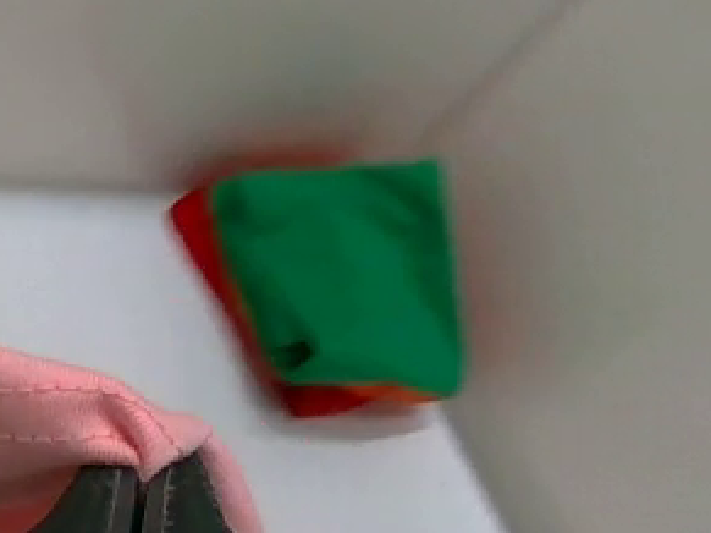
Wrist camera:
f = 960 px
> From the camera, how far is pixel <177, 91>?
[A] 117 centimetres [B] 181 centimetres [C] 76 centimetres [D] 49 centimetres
[C] 76 centimetres
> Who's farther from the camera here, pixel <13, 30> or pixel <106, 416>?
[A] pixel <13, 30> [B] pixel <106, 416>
[A] pixel <13, 30>
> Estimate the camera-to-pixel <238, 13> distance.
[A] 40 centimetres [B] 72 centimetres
[B] 72 centimetres
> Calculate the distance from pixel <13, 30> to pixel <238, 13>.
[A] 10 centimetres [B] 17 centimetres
[B] 17 centimetres
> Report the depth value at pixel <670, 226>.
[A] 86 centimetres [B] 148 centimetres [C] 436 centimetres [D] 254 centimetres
[A] 86 centimetres
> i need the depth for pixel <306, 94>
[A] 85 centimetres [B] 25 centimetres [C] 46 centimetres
[A] 85 centimetres
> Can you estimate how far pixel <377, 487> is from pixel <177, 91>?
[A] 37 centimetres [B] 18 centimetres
[A] 37 centimetres
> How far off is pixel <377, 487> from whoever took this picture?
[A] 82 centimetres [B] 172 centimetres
[A] 82 centimetres
